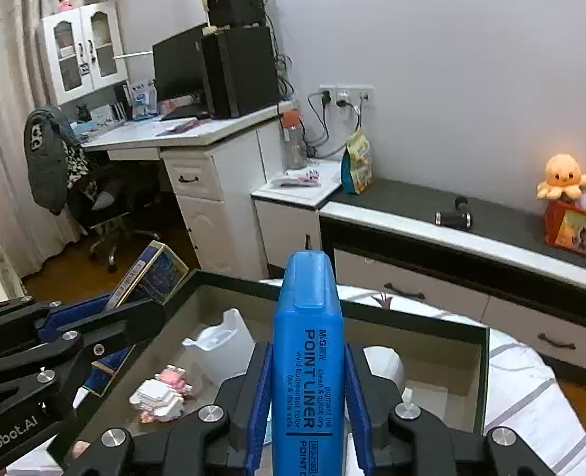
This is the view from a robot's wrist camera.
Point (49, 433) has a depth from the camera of 6.4cm.
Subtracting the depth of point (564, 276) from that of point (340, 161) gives 69.1cm.
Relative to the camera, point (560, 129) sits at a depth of 78.8cm.
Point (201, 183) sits 116.7cm from the camera.
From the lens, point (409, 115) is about 112.4cm away.
